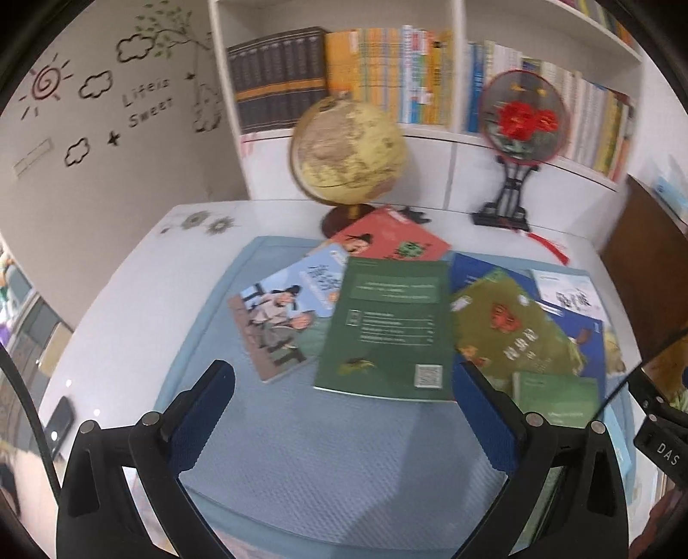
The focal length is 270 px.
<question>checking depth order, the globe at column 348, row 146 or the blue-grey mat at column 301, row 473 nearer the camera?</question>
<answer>The blue-grey mat</answer>
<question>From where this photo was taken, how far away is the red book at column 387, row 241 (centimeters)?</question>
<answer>47.1 cm</answer>
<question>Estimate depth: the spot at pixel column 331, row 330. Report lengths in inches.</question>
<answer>13.8 in</answer>
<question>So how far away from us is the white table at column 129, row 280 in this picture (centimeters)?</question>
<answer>48.8 cm</answer>
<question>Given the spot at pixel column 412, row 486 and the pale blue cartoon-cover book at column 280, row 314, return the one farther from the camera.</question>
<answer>The pale blue cartoon-cover book at column 280, row 314</answer>
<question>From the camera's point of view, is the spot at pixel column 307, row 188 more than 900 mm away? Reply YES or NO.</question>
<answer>NO</answer>
